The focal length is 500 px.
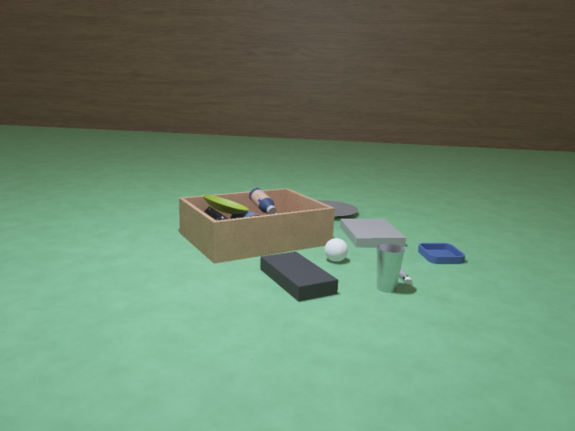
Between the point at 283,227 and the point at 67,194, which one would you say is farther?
the point at 67,194

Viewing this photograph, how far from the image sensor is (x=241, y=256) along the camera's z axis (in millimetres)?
1417

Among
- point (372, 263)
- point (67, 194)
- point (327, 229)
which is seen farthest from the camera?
point (67, 194)

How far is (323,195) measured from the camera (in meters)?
2.231

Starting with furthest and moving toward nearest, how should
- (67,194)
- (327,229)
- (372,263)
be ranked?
(67,194) > (327,229) > (372,263)

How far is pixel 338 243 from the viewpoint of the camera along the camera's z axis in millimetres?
1399

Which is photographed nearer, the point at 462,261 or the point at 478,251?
the point at 462,261

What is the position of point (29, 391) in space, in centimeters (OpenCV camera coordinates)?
(-41.9, 28.6, 80.7)

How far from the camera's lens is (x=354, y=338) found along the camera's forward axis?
3.313 feet

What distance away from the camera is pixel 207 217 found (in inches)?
54.78

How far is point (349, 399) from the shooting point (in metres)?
0.817

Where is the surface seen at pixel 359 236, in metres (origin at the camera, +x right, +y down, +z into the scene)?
(0.227, 0.066, 1.564)

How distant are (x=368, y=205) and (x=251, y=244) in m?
0.805

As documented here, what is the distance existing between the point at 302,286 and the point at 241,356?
27.8cm

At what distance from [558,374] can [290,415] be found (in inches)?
20.17

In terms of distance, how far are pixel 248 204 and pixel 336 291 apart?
608 mm

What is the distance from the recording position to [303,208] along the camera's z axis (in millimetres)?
1681

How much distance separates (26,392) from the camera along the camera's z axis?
805 millimetres

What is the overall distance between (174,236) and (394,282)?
28.90 inches

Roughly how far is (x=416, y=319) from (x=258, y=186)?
138.3cm

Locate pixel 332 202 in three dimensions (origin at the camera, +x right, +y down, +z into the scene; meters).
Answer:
(0.183, -0.052, 2.033)

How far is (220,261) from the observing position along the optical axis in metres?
1.386

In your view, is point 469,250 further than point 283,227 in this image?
Yes
